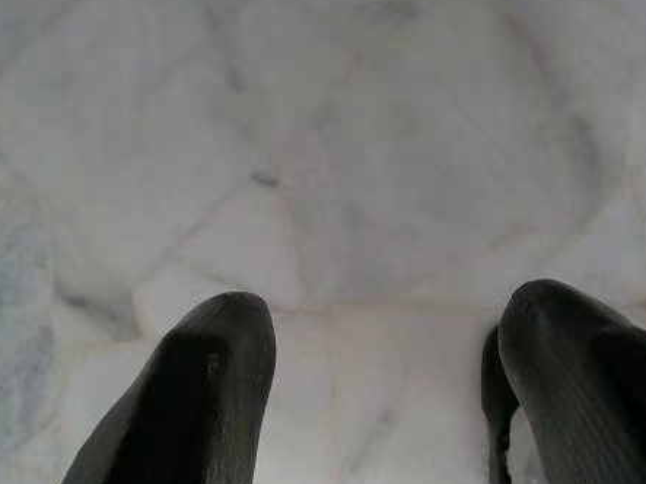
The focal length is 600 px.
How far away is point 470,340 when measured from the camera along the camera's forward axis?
654 mm

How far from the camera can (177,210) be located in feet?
2.34

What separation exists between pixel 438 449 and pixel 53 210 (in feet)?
1.77

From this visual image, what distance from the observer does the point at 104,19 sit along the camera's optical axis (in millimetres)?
838

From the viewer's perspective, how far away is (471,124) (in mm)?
691

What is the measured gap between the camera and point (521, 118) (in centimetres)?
68.6

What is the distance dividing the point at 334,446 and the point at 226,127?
15.58 inches

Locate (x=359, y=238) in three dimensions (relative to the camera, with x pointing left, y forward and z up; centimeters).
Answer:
(-4.3, 68.5, 0.2)

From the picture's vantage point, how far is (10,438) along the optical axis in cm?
69.5

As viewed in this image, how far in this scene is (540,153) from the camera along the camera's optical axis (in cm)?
67.8

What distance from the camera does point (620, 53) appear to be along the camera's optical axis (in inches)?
27.24

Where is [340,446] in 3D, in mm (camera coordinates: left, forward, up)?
(-20, 650, -231)

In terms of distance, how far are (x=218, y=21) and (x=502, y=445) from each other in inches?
24.20

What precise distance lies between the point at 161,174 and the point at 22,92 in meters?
0.27

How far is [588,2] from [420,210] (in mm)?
326

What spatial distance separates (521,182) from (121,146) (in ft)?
1.59

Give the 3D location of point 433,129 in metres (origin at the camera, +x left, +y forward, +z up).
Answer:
(-0.130, 0.695, 0.130)

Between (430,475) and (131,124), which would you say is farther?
(131,124)

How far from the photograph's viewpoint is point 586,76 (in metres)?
0.69
